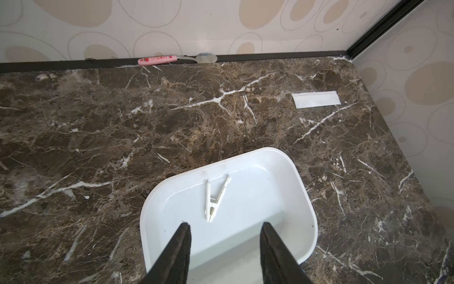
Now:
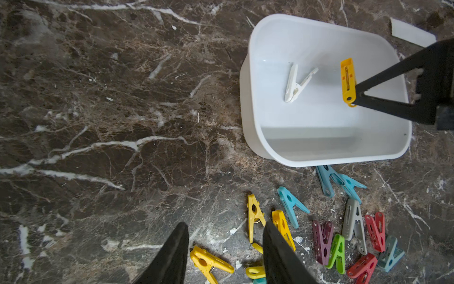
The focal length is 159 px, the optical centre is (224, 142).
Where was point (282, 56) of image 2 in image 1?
[194, 181]
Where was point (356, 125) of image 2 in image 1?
[282, 209]
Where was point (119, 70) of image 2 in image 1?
[32, 267]
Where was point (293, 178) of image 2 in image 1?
out of view
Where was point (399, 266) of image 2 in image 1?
out of view
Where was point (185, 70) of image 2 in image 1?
[102, 234]
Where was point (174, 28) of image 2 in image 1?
[87, 197]
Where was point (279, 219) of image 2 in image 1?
out of view
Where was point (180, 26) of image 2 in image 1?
[93, 193]
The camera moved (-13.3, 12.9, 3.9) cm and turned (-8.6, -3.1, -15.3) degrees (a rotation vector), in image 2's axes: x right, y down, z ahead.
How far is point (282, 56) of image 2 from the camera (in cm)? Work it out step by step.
Match in image 1: (194, 181)
Lens distortion: small, but non-square pixels can throw off triangulation
Depth ≈ 23.9 cm
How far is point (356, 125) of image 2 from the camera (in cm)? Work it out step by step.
Match in image 1: (282, 209)
Lens distortion: small
Corrected for the turn = (282, 209) rotated by (8.6, 3.1, 15.3) degrees = (272, 197)
Parallax in x = 272 − 356 = -84 px
Pixels from centre = 272 − 224 = 48 px
Depth = (focal length × move right − pixels from centre × move ahead) ÷ parallax = (159 × (-13.3) − 48 × 3.9) ÷ (-84) = (-2114.7 − 187.2) ÷ (-84) = -2301.9 ÷ (-84) = 27.4 cm
